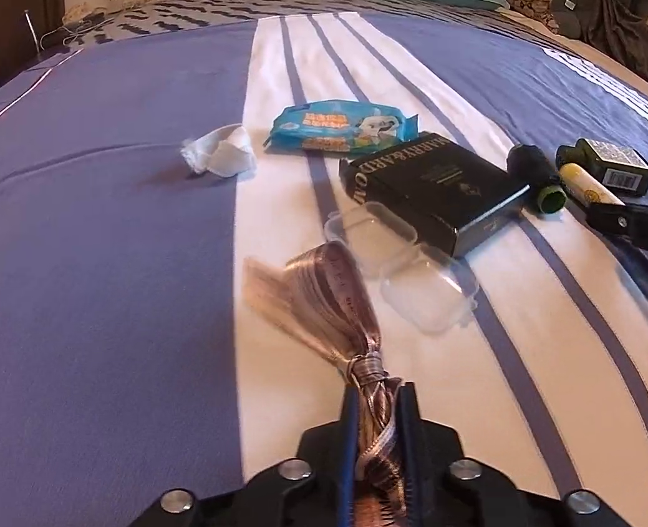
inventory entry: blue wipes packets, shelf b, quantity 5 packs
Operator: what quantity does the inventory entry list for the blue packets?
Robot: it lists 5 packs.
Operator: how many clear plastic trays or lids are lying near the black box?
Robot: there are two of them.
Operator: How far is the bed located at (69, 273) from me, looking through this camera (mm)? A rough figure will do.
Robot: Approximately 162 millimetres.
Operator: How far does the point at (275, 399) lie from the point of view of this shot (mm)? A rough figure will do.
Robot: Approximately 121 millimetres.
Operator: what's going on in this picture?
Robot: a black gripper is holding a knotted bunch of shiny brownish-pink fabric above a blue and white striped sheet with various small items lying on it.
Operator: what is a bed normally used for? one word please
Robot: sleeping
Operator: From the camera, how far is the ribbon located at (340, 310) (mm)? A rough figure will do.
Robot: Approximately 135 millimetres.
